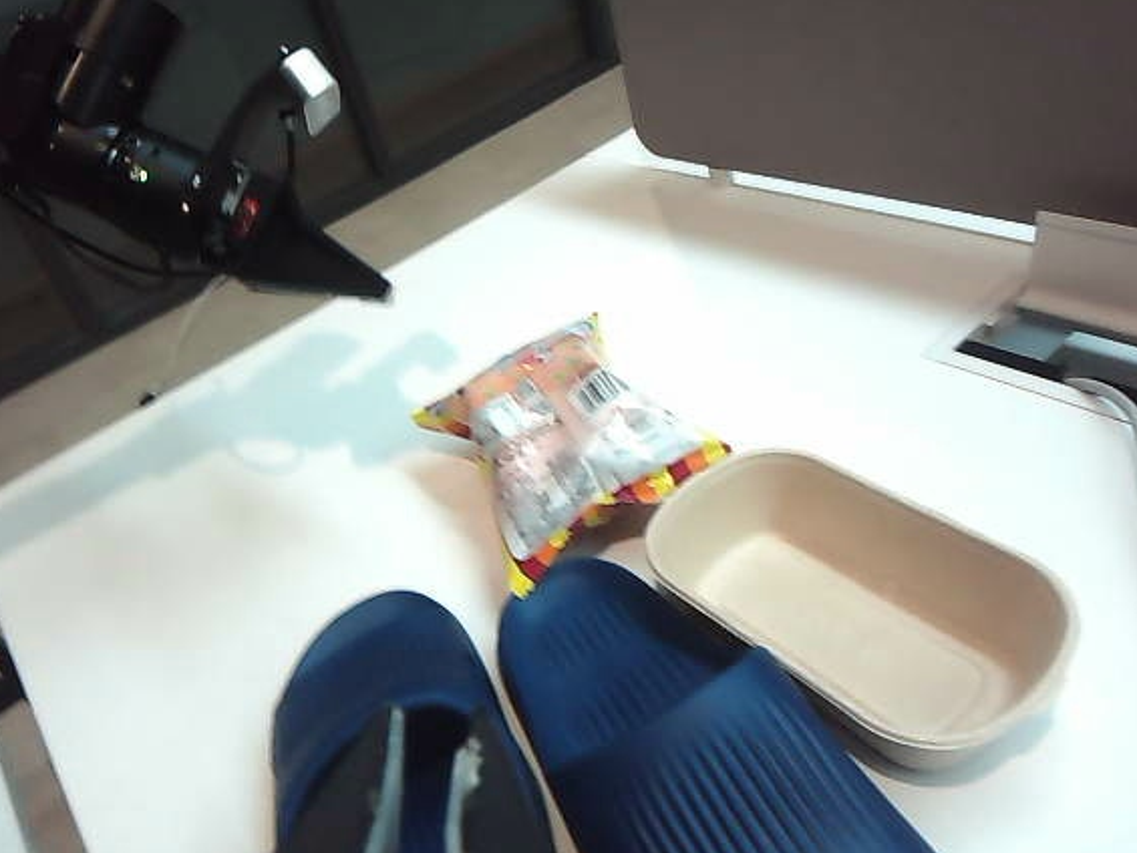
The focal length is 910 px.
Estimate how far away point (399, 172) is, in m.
3.083
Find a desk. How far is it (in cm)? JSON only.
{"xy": [220, 558], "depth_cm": 61.1}
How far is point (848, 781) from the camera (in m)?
0.322
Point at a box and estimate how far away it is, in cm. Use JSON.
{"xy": [866, 600], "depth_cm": 45.4}
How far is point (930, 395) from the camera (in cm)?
56.8
